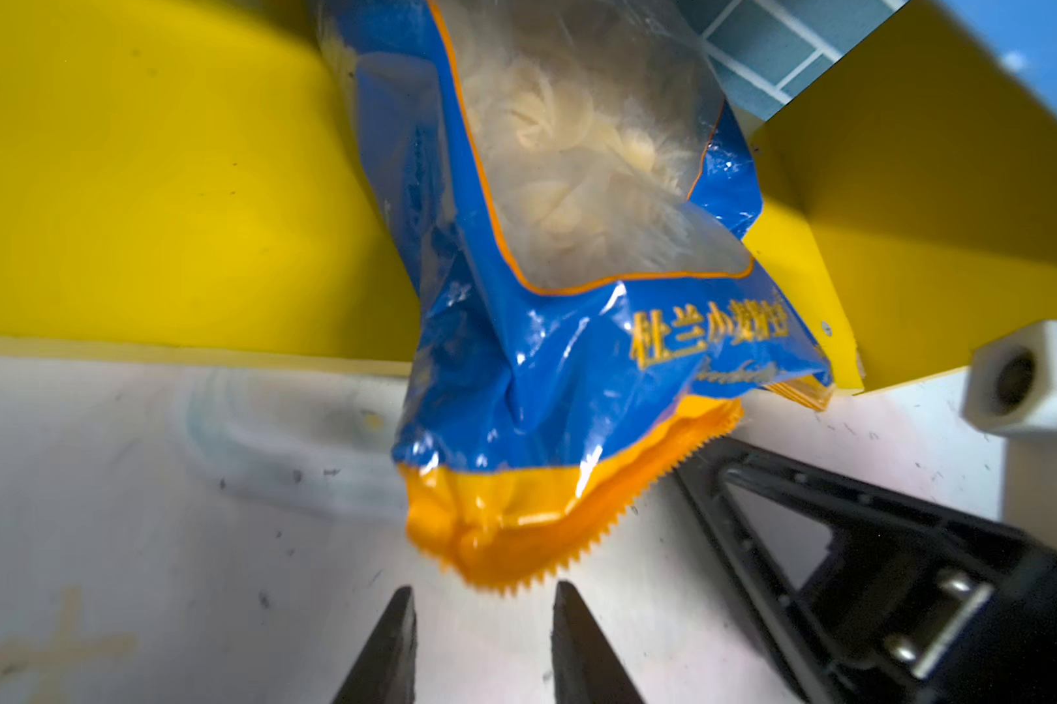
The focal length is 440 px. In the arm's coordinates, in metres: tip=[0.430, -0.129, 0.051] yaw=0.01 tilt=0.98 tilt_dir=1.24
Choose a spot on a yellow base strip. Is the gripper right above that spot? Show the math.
Yellow base strip: at (505, 526)
Going straight down, the gripper lands at: (425, 597)
Gap right in the picture ≈ -0.007 m (measured parallel to the ground, though from here the point appears right of the landing spot)
Gap up in the picture ≈ 0.012 m
Picture right, in the arm's axes = (cos(yaw), sin(yaw)) = (cos(0.01), sin(0.01)) = (1.000, 0.010)
Picture up, in the arm's axes = (-sin(yaw), cos(yaw)) = (-0.010, 1.000)
Move = gap right × picture right + gap up × picture up = -0.007 × (1.000, 0.010) + 0.012 × (-0.010, 1.000) = (-0.007, 0.012) m
Goal = tip + move = (0.430, -0.129) + (-0.007, 0.012) = (0.423, -0.117) m
Length of the move = √((-0.007)² + 0.012²) = 0.014 m
Lined up (within 0.02 m)? 0.014 < 0.02, so yes
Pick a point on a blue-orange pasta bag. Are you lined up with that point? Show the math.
Blue-orange pasta bag: at (557, 159)
Going straight down, the gripper lands at: (425, 597)
Gap right in the picture ≈ 0.008 m
Gap up in the picture ≈ 0.095 m
Picture right, in the arm's axes = (cos(yaw), sin(yaw)) = (cos(0.01), sin(0.01)) = (1.000, 0.010)
Picture up, in the arm's axes = (-sin(yaw), cos(yaw)) = (-0.010, 1.000)
Move = gap right × picture right + gap up × picture up = 0.008 × (1.000, 0.010) + 0.095 × (-0.010, 1.000) = (0.007, 0.095) m
Goal = tip + move = (0.430, -0.129) + (0.007, 0.095) = (0.437, -0.034) m
Length of the move = √(0.007² + 0.095²) = 0.095 m
Lined up (within 0.02 m)? 0.095 ≥ 0.02, so no
